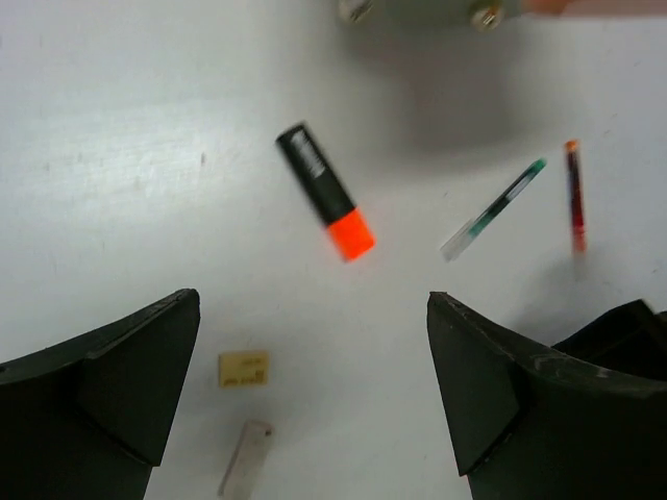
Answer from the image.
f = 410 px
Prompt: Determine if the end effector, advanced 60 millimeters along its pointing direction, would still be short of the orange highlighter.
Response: Yes

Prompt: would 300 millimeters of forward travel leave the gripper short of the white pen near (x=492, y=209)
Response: No

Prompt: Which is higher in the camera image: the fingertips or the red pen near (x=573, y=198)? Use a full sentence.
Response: The red pen near (x=573, y=198) is higher in the camera image.

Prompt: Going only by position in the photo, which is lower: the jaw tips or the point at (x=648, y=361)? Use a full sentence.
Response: In the photo, the point at (x=648, y=361) appears lower than the jaw tips.

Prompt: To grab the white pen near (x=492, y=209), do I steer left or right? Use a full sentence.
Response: To reach the white pen near (x=492, y=209), the hand has to go right.

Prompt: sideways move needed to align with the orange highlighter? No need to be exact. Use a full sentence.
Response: The left-right offset of the orange highlighter with respect to the end effector is 4 millimeters to the right.

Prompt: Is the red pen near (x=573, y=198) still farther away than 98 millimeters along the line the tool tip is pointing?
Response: Yes

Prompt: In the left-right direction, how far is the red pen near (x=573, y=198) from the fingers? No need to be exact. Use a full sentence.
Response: Relative to the jaws, the side-to-side position of the red pen near (x=573, y=198) is 255 millimeters to the right.

